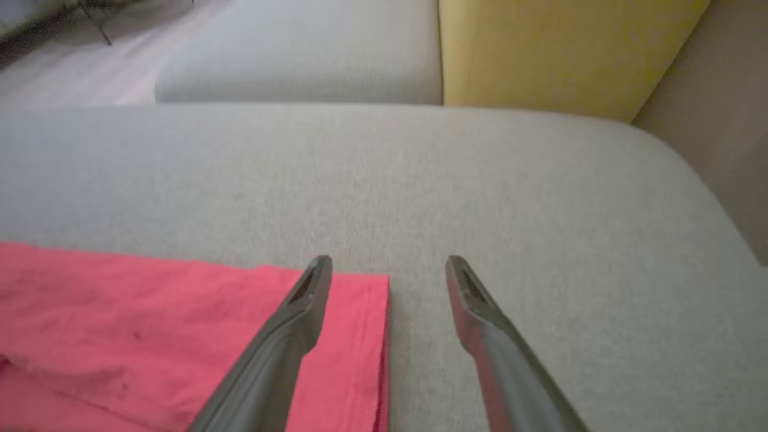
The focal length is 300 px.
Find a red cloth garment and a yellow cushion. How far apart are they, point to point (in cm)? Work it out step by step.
Red cloth garment: pixel (129, 329), depth ≈ 20.3 cm
Yellow cushion: pixel (566, 56), depth ≈ 39.7 cm
Gap in the image plane ≈ 53.3 cm
Depth gap = 39.7 − 20.3 = 19.4 cm
Total distance = √(gap in the image plane² + depth gap²) = √(53.3² + 19.4²) = 56.7 cm
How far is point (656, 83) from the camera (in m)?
0.415
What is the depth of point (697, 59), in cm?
35.0
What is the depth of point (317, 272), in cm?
10.1
